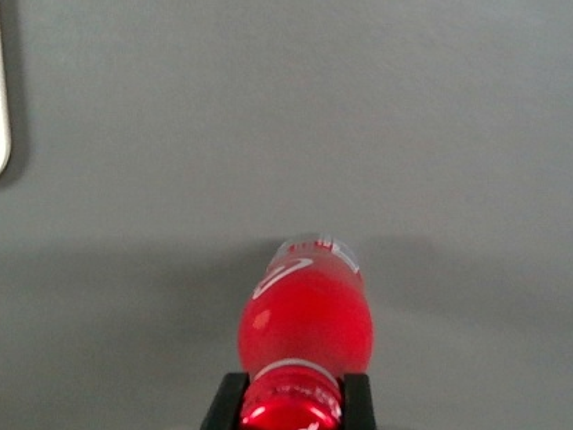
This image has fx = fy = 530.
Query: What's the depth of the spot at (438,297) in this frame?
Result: 36.7 cm.
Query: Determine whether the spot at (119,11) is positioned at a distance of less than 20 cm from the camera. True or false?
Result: False.
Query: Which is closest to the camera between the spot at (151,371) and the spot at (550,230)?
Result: The spot at (550,230).
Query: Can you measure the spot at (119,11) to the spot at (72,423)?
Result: 30.8 cm.
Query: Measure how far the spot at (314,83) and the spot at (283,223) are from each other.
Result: 9.6 cm.
